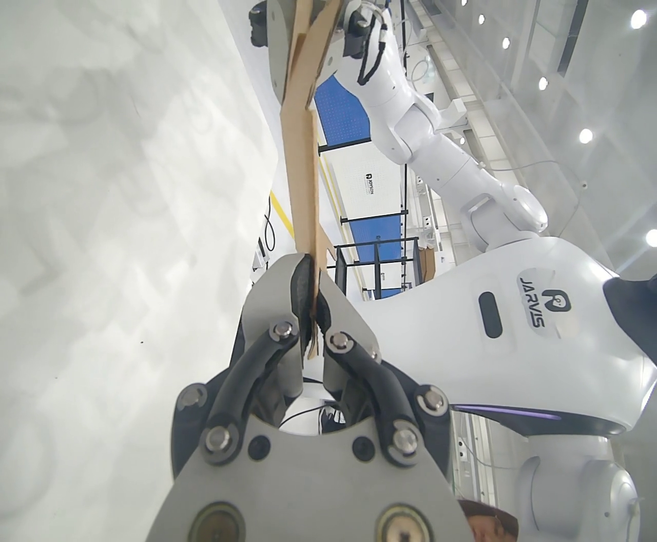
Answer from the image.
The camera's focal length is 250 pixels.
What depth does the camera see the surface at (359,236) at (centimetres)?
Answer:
Roughly 438.5 centimetres from the viewpoint.
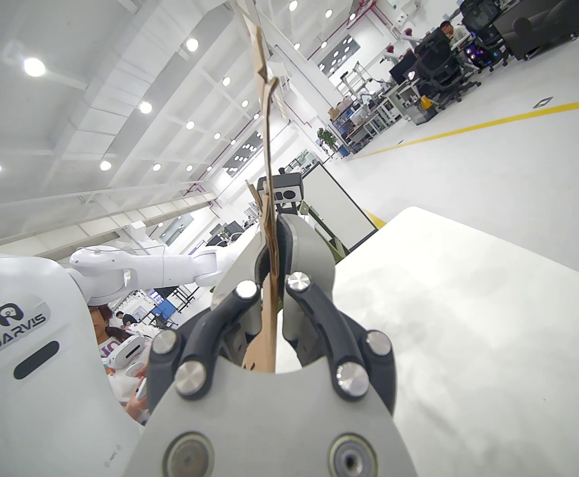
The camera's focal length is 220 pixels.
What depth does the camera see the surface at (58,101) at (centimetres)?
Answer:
Roughly 332.3 centimetres from the viewpoint.
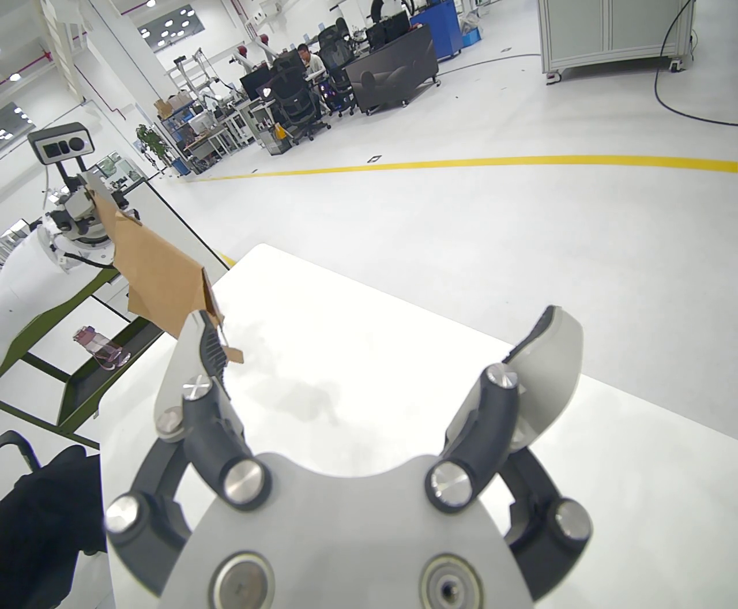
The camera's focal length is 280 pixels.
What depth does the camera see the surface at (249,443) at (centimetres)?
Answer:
Roughly 39.5 centimetres from the viewpoint.
